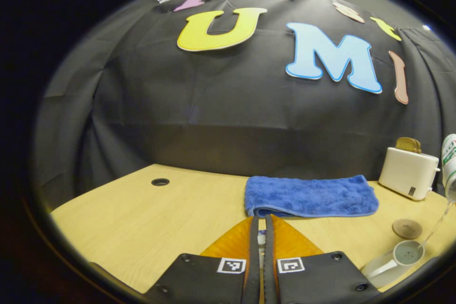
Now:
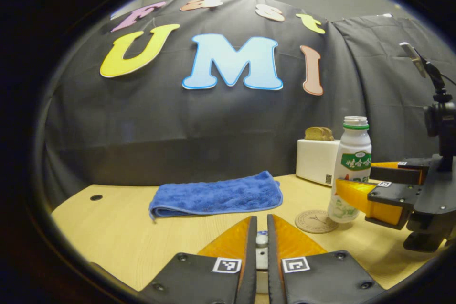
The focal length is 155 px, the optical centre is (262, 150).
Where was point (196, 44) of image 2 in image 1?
[292, 31]
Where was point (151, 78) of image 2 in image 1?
[244, 59]
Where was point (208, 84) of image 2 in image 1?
[314, 75]
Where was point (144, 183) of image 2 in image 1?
[224, 171]
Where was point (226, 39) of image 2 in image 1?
[322, 32]
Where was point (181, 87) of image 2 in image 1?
[284, 73]
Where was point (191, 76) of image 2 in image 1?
[294, 64]
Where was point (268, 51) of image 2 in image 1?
[365, 52]
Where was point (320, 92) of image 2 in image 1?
[406, 101]
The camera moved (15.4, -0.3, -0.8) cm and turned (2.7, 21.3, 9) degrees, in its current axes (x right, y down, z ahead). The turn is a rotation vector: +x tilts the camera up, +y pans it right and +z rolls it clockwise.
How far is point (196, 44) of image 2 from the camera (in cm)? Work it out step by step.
Same point in image 1: (292, 31)
Lens distortion: too large to triangulate
Depth by eye: about 45.8 cm
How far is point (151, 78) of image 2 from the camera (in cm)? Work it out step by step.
Same point in image 1: (244, 59)
Lens distortion: too large to triangulate
Depth by eye: about 41.1 cm
